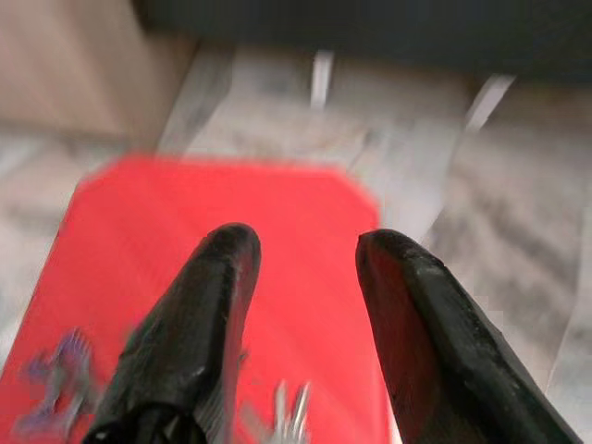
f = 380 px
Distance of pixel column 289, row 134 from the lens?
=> 90 centimeters
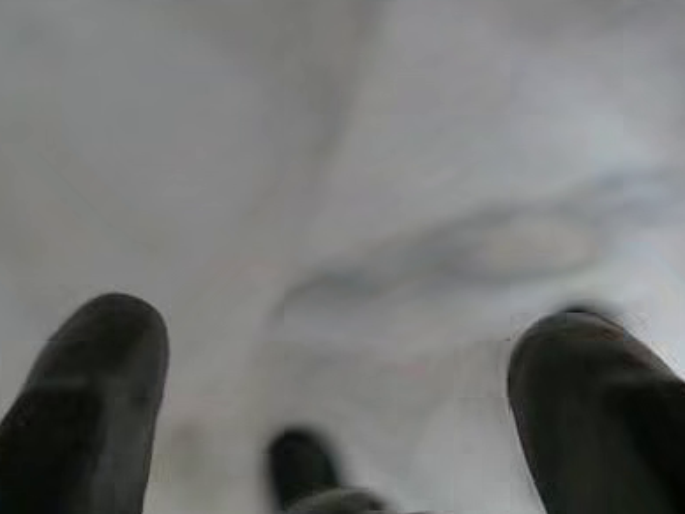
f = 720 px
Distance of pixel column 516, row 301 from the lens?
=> 65 centimeters
